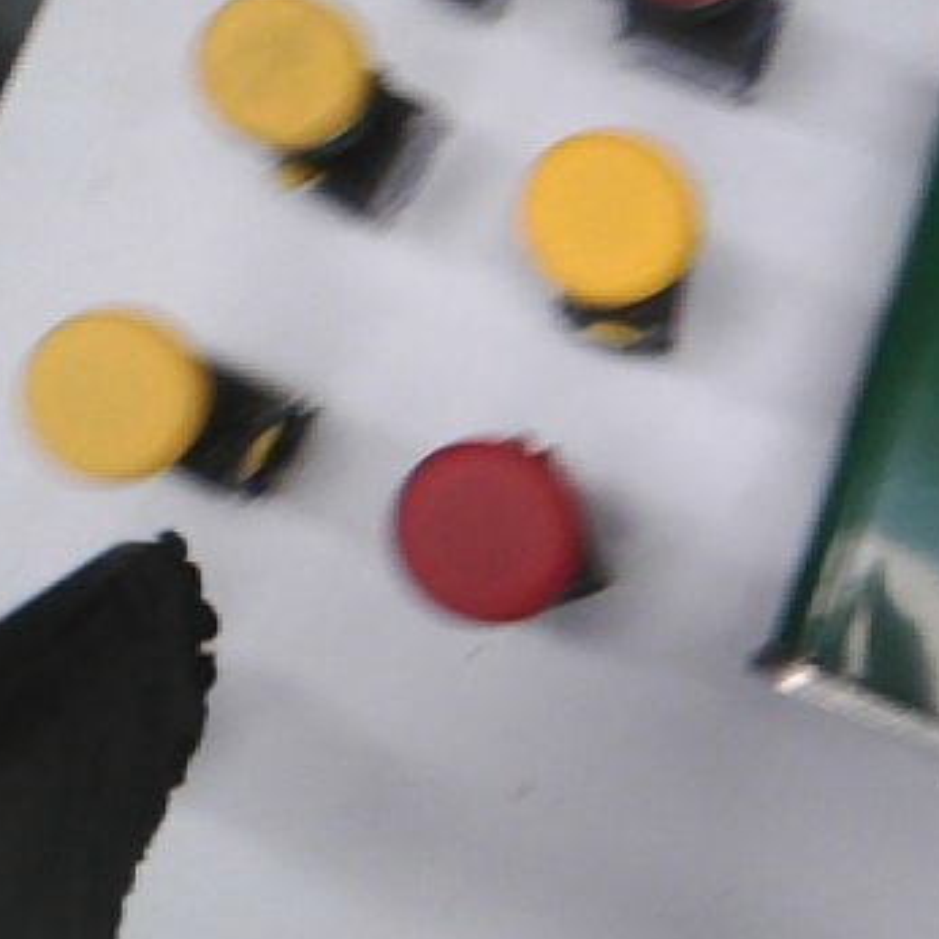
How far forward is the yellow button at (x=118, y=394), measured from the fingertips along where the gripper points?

15.5cm.

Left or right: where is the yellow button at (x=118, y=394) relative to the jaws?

Left.

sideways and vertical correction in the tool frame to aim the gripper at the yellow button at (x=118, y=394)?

10.7cm left, then 3.9cm down.

